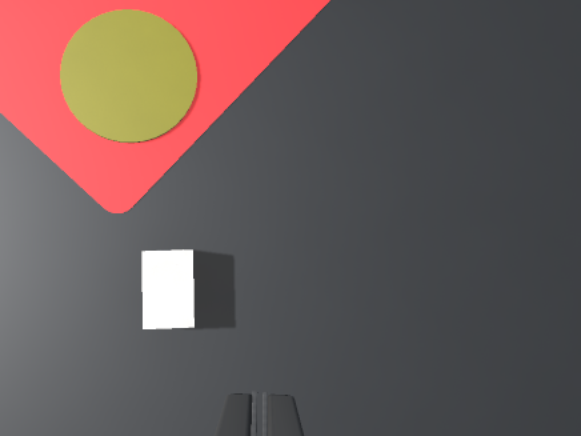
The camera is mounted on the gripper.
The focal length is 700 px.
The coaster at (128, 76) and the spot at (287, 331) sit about 191 mm from each other.
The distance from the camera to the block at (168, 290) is 400 mm.
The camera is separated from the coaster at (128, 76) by 435 mm.
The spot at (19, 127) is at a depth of 426 mm.
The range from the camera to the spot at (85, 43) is 431 mm.
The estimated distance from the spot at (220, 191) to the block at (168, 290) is 80 mm.
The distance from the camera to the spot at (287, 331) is 453 mm.
